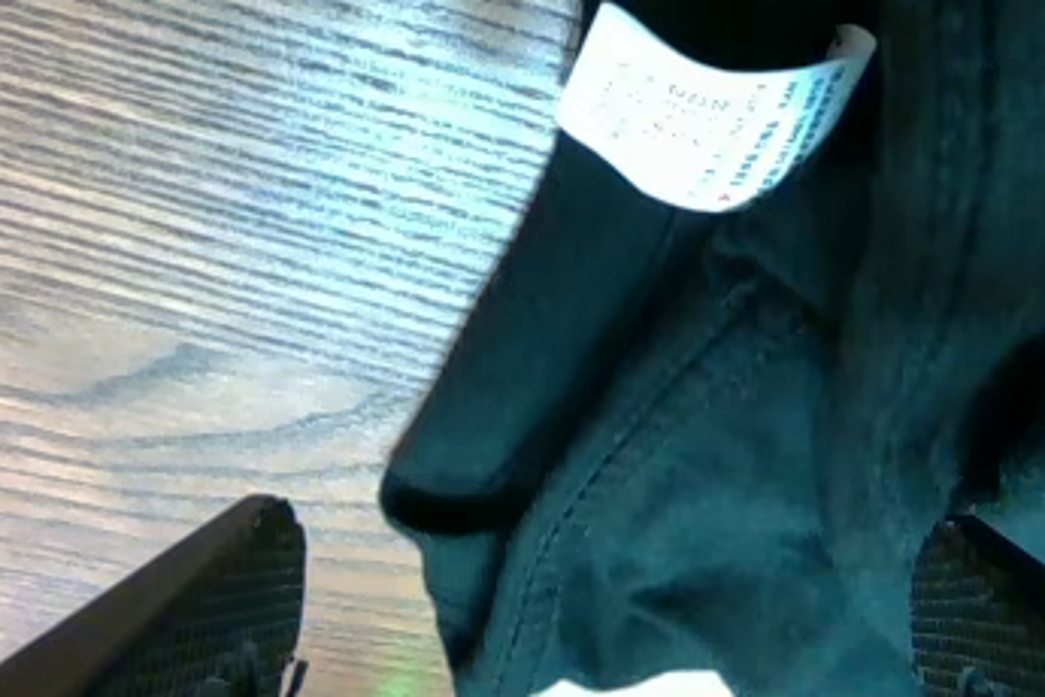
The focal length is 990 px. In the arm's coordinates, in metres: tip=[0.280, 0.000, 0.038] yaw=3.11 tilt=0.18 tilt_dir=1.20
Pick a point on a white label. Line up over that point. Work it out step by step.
White label: pixel (704, 128)
Going straight down, the gripper lands at: (631, 252)
Error right in the image ≈ 0.008 m
Error up in the image ≈ 0.026 m
Image right, in the arm's axes = (cos(yaw), sin(yaw)) = (cos(3.11), sin(3.11)) = (-1.000, 0.032)
Image up, in the arm's axes = (-sin(yaw), cos(yaw)) = (-0.032, -1.000)
Move = error right × image right + error up × image up = 0.008 × (-1.000, 0.032) + 0.026 × (-0.032, -1.000) = (-0.009, -0.026) m
Target = tip + move = (0.280, 0.000) + (-0.009, -0.026) = (0.271, -0.026) m
Length of the move = √((-0.009)² + (-0.026)²) = 0.028 m
Lined up already (within 0.02 m)? 0.028 ≥ 0.02, so no
